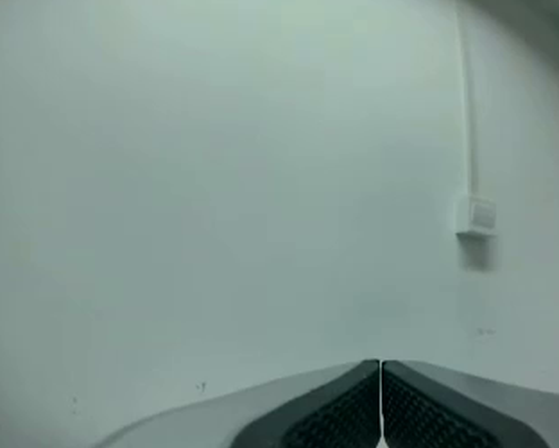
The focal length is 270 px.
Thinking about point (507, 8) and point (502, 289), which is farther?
point (507, 8)

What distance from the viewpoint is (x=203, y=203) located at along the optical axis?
479 mm

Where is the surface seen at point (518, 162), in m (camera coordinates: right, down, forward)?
(0.645, -0.188, 0.542)

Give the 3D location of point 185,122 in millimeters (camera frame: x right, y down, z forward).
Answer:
(-176, -179, 498)

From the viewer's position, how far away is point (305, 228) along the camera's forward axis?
48.1 cm

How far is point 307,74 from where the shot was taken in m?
0.531

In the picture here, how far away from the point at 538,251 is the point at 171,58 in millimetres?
1001

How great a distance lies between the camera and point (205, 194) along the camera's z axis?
0.481m

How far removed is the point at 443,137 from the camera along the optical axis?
53.2 cm

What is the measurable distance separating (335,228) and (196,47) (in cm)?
46.3

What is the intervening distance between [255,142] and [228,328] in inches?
12.71

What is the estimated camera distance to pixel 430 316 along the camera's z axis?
463 mm

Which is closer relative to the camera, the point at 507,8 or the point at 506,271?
the point at 506,271

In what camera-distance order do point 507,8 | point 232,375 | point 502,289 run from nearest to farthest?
point 232,375 < point 502,289 < point 507,8

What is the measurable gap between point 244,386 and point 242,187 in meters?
0.336

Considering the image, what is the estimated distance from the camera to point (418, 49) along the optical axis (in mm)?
571

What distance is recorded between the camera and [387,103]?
0.535 m

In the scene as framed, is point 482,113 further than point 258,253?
Yes

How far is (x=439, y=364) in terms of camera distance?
0.445 meters

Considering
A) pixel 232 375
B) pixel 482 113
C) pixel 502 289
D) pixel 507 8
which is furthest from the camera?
pixel 507 8

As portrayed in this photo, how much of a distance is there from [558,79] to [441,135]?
837 millimetres

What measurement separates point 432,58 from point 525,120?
377 mm

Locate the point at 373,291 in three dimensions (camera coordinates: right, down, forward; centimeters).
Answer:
(16.8, 12.6, 46.8)
